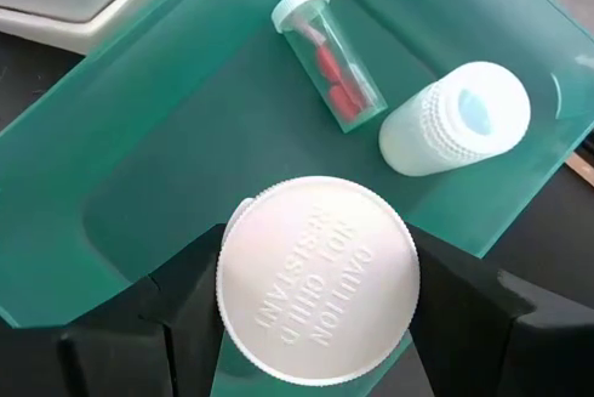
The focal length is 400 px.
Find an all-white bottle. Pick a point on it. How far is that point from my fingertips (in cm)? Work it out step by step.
Where the fingertips would meet: at (319, 243), depth ≈ 10.9 cm
All-white bottle: at (456, 119), depth ≈ 12.6 cm
Ahead = object depth - fingertip depth = 12.6 - 10.9 = 1.7 cm
Right of the fingertips ≈ 4.6 cm
Down from the fingertips ≈ -3.7 cm
Total distance = √(ahead² + right² + down²) = √(1.7² + 4.6² + (-3.7)²) = 6.1 cm
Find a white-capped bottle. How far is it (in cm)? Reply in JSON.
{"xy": [317, 278], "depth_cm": 8.4}
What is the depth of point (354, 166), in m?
0.179
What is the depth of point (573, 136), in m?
0.122
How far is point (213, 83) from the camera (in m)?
0.179
